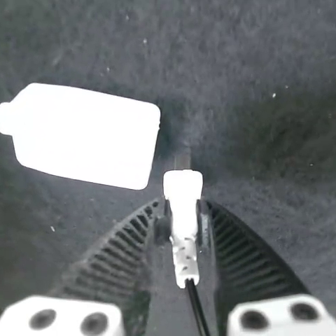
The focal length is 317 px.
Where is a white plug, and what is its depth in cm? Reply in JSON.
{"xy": [183, 187], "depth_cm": 12.2}
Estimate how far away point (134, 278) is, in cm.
8.7
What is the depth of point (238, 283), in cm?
8.7
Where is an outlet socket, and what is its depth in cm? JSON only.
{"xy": [80, 136], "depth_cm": 10.9}
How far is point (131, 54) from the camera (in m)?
0.106
